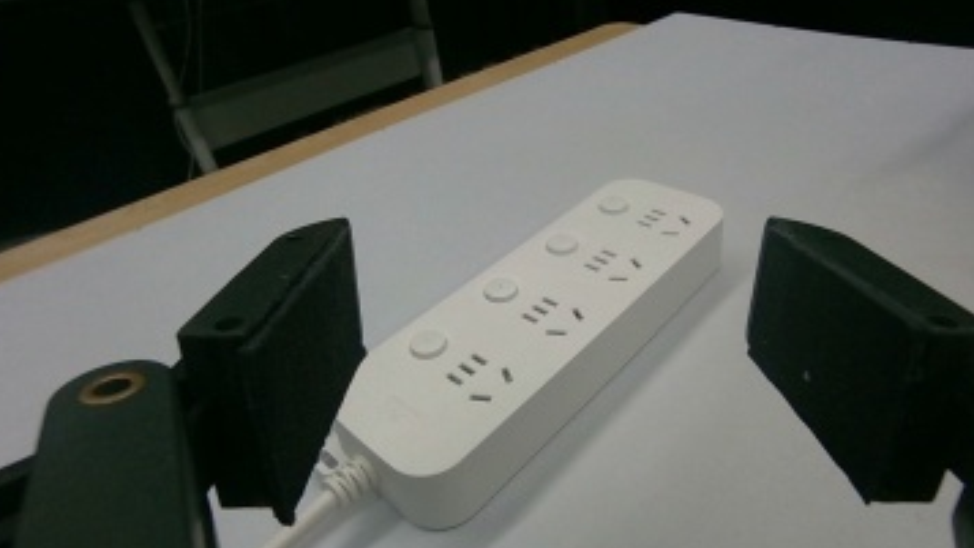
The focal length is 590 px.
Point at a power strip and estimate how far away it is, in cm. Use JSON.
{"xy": [473, 385], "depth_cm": 22.4}
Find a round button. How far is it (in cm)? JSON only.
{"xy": [429, 342], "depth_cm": 24.5}
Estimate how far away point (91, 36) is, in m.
1.49
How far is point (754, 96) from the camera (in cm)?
48.7
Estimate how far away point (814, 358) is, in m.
0.09
